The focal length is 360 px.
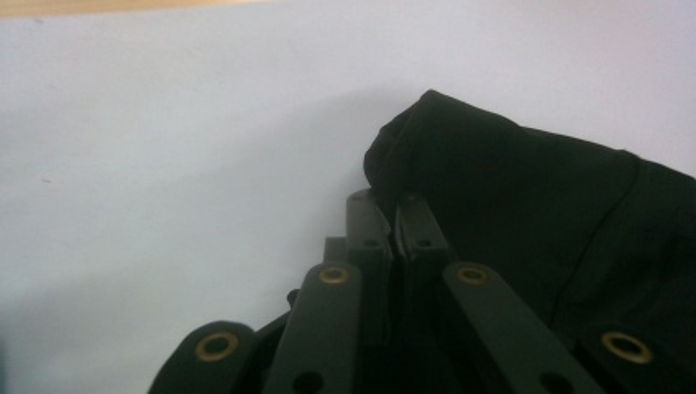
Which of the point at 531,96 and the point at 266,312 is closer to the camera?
the point at 266,312

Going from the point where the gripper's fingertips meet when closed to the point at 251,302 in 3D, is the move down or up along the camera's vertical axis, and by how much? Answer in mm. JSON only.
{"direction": "down", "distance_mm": 34}

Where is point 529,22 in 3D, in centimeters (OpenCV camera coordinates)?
(11.9, -11.5, 23.2)

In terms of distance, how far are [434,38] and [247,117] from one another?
0.12m

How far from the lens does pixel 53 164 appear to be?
0.455 ft

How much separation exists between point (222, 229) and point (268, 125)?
0.05 m

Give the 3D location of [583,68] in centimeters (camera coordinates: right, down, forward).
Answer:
(15.3, -8.4, 22.9)

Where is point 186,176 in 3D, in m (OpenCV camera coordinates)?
(-0.068, -0.009, 0.149)

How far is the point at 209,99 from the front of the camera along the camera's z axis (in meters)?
0.16

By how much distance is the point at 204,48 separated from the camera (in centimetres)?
17.1

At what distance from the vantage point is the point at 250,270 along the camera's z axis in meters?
0.14

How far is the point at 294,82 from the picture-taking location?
0.576 ft

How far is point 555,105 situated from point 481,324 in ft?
0.65

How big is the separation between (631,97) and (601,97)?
25mm

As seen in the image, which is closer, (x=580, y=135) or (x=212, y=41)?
(x=212, y=41)

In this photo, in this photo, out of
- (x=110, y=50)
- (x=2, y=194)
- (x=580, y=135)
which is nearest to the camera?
(x=2, y=194)

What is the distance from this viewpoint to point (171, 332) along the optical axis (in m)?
0.13

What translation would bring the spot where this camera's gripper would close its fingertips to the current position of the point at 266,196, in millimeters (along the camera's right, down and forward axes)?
(-45, -8, 40)

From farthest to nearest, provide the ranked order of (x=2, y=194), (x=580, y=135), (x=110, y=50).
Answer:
1. (x=580, y=135)
2. (x=110, y=50)
3. (x=2, y=194)

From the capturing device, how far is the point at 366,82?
186mm

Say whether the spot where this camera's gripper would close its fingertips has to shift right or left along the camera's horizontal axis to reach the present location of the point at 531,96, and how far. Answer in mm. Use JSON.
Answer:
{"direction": "right", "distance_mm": 99}

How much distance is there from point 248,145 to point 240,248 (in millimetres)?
47

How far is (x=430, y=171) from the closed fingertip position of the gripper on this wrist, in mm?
45

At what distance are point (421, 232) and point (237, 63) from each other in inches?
5.29

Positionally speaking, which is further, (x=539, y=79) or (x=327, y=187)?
(x=539, y=79)

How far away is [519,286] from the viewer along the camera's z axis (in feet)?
0.53

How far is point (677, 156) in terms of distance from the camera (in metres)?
0.22
